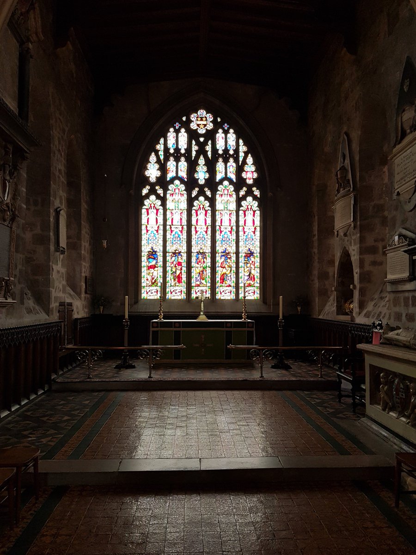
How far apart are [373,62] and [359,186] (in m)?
2.06

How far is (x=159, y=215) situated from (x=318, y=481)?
878 centimetres

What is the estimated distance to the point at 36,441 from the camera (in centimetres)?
430

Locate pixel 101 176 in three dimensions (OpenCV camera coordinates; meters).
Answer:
(-2.68, -2.54, 11.12)

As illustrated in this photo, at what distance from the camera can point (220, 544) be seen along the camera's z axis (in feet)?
8.70

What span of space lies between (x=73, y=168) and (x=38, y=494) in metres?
7.76

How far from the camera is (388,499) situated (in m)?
3.26

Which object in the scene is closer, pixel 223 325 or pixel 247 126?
pixel 223 325

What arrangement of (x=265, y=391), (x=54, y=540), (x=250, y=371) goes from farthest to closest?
1. (x=250, y=371)
2. (x=265, y=391)
3. (x=54, y=540)

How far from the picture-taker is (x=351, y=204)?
821 centimetres

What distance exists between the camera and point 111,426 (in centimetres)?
479

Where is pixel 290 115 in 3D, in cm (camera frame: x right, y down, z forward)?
(213, -421, 1143)

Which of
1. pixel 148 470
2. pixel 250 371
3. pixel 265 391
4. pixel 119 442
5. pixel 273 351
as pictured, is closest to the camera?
pixel 148 470

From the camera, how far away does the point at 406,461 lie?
2.98 m

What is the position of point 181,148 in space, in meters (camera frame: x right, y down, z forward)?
(-0.70, -3.38, 11.57)

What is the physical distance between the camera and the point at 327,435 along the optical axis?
4.52 m

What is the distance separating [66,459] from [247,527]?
1.73m

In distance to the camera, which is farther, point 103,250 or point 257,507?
point 103,250

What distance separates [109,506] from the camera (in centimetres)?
316

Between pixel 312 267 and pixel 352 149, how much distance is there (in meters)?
3.17

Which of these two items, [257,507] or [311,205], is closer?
[257,507]

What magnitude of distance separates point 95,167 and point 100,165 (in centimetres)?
11

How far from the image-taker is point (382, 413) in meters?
4.46
